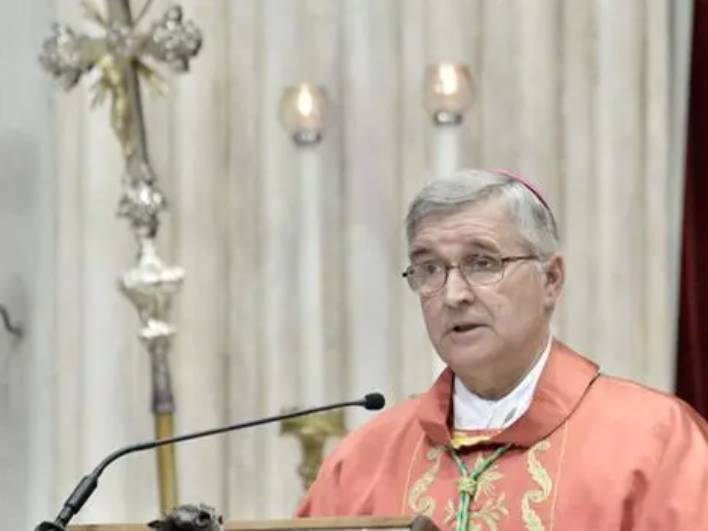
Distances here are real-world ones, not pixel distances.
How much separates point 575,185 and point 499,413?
430cm

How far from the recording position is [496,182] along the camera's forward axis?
7725 millimetres

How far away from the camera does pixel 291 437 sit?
12.4 m

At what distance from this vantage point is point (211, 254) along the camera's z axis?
41.4 feet

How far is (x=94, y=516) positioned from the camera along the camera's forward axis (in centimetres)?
1244

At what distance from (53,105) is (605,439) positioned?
5489mm

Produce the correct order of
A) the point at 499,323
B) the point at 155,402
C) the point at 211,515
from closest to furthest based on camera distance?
the point at 211,515, the point at 499,323, the point at 155,402

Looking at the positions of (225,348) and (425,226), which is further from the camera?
(225,348)

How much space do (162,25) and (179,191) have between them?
1.28 metres

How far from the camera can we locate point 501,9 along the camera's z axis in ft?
41.1

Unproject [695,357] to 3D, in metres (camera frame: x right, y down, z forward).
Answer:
(0.97, 0.26, 12.56)

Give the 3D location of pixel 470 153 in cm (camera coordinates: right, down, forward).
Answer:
(33, -32, 1249)

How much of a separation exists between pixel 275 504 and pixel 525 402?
4.46m

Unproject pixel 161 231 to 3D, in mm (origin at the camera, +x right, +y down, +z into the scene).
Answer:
(-549, -97, 12596)

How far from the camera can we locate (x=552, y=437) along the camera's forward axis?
8.01m

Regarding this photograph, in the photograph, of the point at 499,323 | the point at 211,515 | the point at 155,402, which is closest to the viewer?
the point at 211,515

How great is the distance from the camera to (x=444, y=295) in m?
7.57

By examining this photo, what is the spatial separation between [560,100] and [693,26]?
0.48m

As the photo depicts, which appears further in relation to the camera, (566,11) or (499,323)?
(566,11)

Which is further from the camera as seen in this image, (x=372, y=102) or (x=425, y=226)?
(x=372, y=102)

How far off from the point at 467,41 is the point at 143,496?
158cm

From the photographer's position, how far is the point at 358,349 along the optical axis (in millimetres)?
12580

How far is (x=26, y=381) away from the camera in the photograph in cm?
1325
